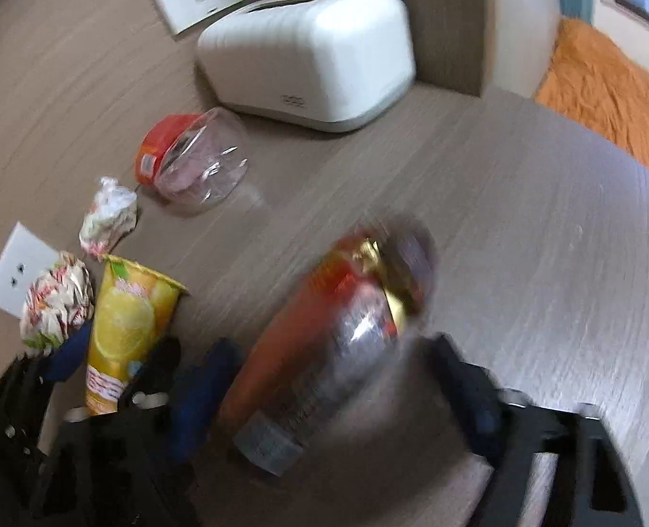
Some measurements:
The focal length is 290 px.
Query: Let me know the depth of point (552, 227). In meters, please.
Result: 0.13 m from the camera.
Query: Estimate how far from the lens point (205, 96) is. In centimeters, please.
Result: About 25 cm.
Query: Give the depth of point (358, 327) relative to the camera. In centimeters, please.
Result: I'd estimate 9 cm.
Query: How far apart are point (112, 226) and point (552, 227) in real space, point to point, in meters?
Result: Around 0.31 m, point to point.
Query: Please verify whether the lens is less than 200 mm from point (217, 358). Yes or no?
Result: yes
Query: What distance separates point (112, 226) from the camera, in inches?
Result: That's 8 in.
